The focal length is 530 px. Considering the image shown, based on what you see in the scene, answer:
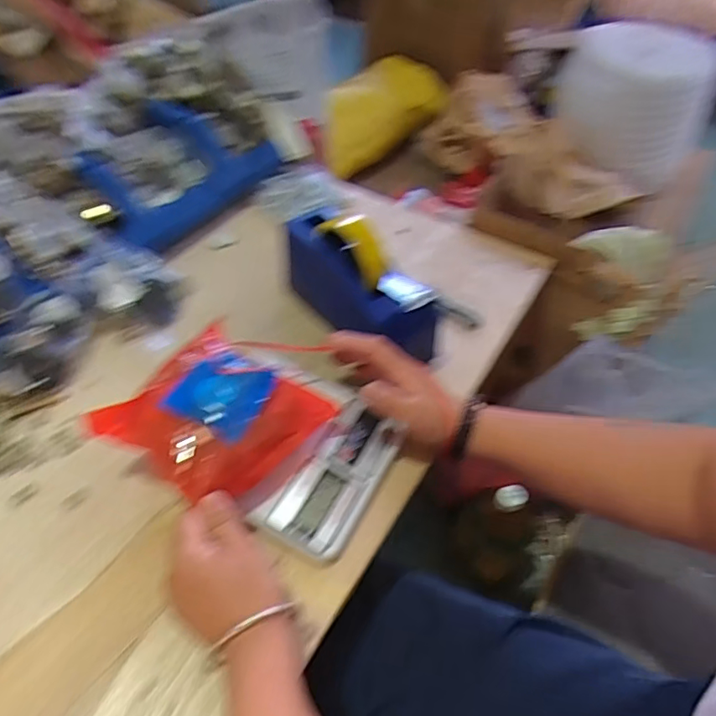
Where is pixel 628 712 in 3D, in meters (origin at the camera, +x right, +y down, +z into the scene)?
(0.214, 0.280, 0.421)

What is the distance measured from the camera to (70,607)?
0.413m

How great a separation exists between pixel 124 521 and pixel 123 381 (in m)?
0.165

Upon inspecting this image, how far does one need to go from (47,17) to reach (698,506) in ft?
5.863

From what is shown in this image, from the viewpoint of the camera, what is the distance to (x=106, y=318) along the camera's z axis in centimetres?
58.0

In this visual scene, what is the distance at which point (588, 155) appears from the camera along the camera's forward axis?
3.782ft

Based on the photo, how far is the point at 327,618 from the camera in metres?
0.406

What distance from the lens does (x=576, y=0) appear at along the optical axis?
1.876 metres

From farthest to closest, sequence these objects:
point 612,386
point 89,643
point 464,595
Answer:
point 612,386, point 464,595, point 89,643

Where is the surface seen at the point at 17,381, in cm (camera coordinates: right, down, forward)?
(-33.9, 2.4, 52.9)

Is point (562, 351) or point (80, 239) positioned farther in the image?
point (562, 351)

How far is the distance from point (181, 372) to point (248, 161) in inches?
16.43

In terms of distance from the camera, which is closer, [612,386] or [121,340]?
[121,340]

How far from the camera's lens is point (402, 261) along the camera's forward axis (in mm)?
711

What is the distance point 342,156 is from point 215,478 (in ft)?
3.673

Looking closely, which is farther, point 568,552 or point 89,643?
point 568,552

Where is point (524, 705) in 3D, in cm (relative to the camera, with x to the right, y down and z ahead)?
(13.4, 27.9, 42.7)

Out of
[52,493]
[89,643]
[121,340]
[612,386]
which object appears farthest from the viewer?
[612,386]

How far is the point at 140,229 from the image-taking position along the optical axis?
636 millimetres

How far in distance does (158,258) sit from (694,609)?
2.389ft

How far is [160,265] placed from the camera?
0.621 m

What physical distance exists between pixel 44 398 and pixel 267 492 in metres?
0.264

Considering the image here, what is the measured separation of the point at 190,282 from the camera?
630mm
